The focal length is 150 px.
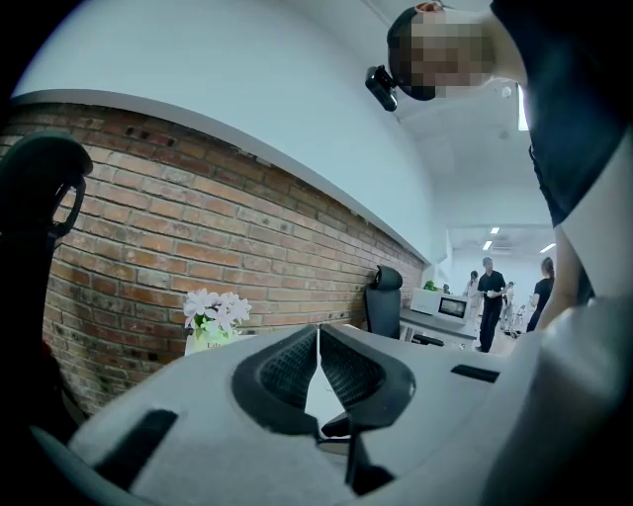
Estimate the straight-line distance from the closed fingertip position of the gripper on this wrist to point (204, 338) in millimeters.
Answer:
405

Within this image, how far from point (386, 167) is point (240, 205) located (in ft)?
3.41

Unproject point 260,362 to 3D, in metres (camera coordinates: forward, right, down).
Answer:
(0.061, -0.027, 0.055)

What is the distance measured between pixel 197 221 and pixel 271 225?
0.28m

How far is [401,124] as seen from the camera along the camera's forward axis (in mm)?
1339

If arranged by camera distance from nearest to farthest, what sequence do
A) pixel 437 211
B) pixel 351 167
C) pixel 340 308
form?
pixel 351 167 → pixel 340 308 → pixel 437 211

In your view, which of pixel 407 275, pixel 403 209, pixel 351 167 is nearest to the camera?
pixel 351 167

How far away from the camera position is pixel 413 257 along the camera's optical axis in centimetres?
184.6

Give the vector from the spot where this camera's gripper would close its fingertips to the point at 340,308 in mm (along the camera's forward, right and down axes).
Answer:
(781, 149, 312)

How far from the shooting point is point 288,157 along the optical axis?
19.43 inches

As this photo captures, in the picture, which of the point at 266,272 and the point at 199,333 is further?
the point at 266,272

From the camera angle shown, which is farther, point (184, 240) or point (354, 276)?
point (354, 276)

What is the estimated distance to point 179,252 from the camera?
39.2 centimetres

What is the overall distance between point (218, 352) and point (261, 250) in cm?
54.3

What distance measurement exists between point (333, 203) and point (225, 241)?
59.8 cm

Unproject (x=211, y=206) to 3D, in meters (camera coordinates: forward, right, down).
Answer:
(0.454, -0.371, -0.159)

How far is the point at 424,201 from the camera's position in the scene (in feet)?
5.77

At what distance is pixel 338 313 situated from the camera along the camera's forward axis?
0.88 m

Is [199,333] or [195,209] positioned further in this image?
[195,209]

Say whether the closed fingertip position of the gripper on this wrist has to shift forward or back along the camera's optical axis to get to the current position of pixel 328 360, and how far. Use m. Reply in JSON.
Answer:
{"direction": "back", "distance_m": 0.020}

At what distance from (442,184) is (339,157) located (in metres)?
2.91

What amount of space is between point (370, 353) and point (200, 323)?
405mm

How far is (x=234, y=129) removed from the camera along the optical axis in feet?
1.20

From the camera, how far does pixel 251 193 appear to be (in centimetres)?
54.4

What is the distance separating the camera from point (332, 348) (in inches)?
3.40

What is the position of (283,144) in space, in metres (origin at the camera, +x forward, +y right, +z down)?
(0.468, -0.117, -0.386)

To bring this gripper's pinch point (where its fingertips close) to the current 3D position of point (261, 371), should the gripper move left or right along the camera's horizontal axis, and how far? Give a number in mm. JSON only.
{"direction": "left", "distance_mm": 33}
